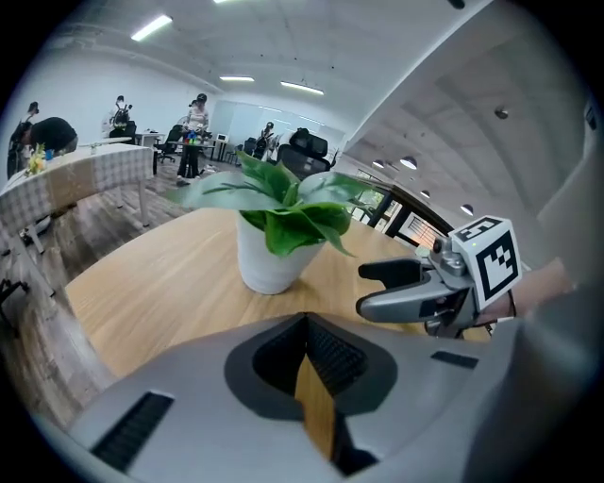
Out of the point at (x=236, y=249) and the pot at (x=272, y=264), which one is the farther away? It would be the point at (x=236, y=249).
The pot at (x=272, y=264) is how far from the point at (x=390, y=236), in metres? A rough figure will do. Best guess: 0.93 m.
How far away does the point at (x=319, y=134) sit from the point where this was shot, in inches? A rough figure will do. 164 in or so.
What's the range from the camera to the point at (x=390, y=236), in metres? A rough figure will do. Close to 0.84 m.
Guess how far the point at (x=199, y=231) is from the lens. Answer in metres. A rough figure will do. I'd estimate 0.22 m.
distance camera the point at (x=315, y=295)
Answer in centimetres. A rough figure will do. Depth: 21 cm.
